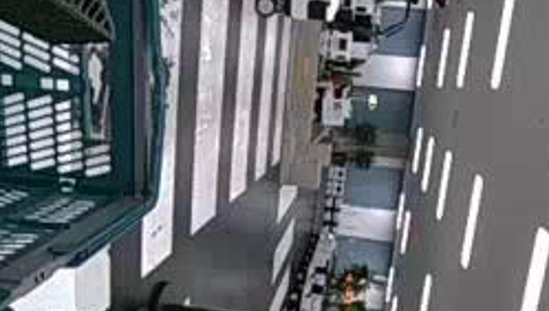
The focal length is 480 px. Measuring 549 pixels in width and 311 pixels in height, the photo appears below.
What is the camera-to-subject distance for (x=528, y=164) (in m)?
4.460

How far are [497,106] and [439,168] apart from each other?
328.4cm

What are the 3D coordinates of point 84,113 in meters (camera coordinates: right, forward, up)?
(-0.158, 0.407, 0.035)

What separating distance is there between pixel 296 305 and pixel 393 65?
709.8cm

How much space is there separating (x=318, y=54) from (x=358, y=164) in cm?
548.1

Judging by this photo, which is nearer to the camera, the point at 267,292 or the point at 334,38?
the point at 267,292

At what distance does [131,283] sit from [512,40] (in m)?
5.051

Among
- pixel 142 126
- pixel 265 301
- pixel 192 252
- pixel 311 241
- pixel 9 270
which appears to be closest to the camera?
pixel 9 270

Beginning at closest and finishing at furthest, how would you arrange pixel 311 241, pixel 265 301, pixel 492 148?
pixel 492 148, pixel 265 301, pixel 311 241

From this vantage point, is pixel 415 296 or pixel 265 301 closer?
pixel 265 301

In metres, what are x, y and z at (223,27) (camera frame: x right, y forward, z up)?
(-0.357, 3.469, 0.908)

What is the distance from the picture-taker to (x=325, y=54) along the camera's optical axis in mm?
8970

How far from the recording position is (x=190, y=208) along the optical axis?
126.57 inches

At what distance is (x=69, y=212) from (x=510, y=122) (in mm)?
5583

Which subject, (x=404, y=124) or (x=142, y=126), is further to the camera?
(x=404, y=124)

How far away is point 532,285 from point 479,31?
458.6cm

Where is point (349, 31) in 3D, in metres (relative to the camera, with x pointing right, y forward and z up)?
(1.383, 8.839, 2.258)

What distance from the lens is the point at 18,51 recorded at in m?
0.409

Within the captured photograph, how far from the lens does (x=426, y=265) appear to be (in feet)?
28.990

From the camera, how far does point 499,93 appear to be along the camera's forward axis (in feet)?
18.827

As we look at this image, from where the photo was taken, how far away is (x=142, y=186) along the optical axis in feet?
1.339

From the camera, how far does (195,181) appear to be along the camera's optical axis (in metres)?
3.219

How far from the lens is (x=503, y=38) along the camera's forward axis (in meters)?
5.793
